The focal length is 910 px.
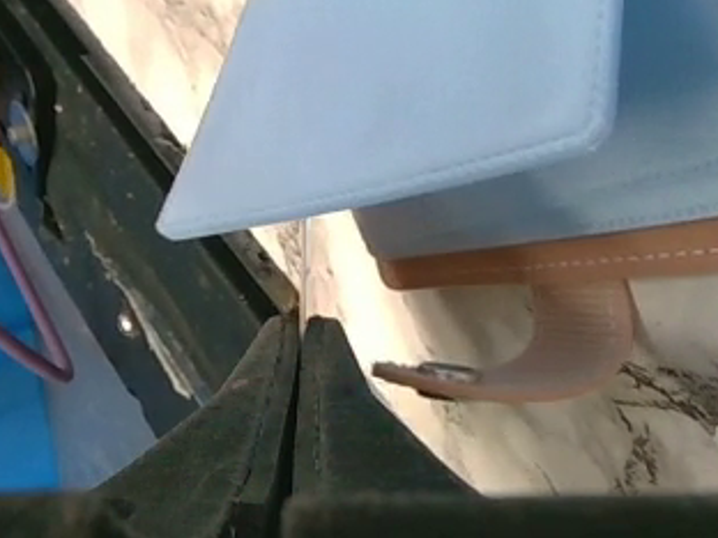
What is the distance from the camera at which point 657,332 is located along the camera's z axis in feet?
0.50

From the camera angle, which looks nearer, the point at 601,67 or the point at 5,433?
the point at 601,67

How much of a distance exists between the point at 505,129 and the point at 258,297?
19.1 centimetres

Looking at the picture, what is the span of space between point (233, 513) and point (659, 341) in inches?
3.93

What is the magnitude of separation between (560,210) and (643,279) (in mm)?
18

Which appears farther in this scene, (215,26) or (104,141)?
(104,141)

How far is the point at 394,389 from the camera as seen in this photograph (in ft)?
0.73

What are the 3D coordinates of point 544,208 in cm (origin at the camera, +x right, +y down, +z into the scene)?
(3.2, -1.1, 15.6)

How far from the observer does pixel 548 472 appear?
0.19m

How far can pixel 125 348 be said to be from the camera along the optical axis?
381 millimetres

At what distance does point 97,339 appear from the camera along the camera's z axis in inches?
16.09

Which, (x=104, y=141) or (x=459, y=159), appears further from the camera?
(x=104, y=141)

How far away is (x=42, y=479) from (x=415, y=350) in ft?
1.43

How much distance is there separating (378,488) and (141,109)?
0.27 meters

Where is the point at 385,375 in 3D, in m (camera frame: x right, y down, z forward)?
(0.006, 0.025, 0.217)

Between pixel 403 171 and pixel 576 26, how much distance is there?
29 millimetres

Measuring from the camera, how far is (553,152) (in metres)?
0.10

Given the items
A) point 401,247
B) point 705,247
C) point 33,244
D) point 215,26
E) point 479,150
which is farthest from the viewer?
point 33,244

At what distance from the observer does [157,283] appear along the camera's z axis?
34.0cm

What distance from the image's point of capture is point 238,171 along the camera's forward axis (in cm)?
15.0

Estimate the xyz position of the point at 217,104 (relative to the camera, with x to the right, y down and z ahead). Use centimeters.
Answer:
(-2.7, -3.1, 16.8)

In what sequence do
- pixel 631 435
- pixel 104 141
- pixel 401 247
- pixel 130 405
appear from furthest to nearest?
pixel 130 405 > pixel 104 141 > pixel 401 247 > pixel 631 435

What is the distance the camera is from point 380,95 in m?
0.13
